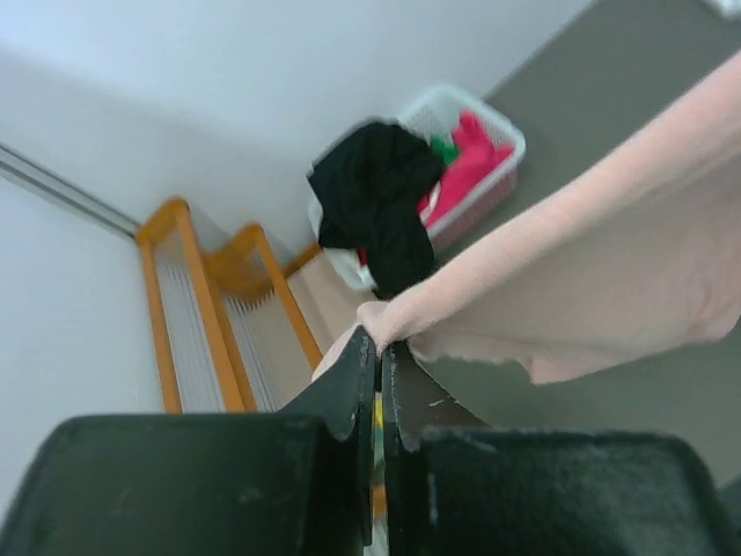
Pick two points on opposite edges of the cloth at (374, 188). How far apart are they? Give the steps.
Actual size ≈ 20.3 cm
Edges: (367, 259), (381, 122)
Size in pixels = √((381 − 367)² + (259 − 122)²) = 138 px
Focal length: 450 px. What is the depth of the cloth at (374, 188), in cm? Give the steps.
Depth = focal length × actual size ÷ size in pixels = 450 × 20.3 ÷ 138 = 66.2 cm
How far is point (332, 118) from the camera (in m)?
0.79
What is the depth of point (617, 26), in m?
0.79
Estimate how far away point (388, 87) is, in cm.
79.2
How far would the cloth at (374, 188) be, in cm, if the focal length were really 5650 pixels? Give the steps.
Depth = focal length × actual size ÷ size in pixels = 5650 × 20.3 ÷ 138 = 831.1 cm
